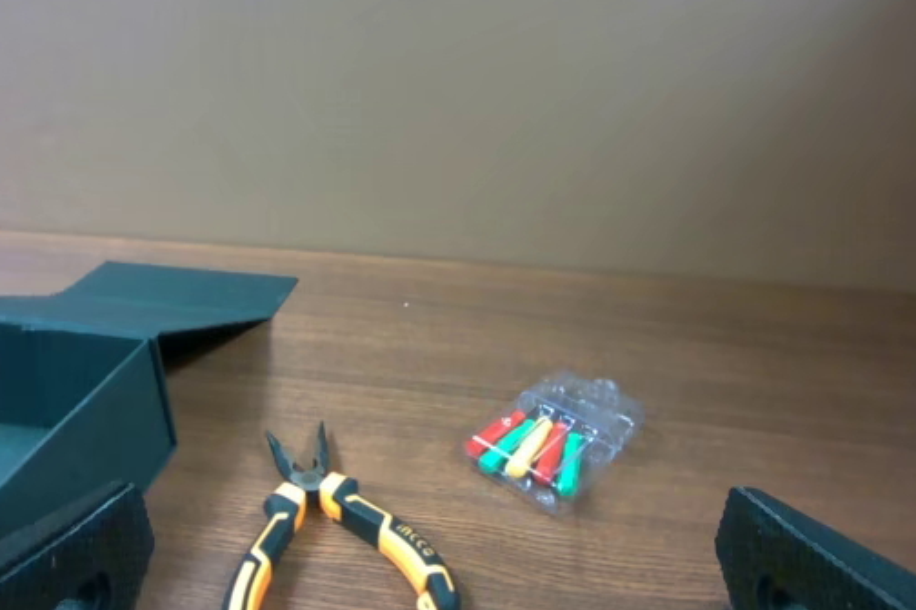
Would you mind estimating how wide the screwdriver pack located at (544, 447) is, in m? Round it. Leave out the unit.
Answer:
0.07
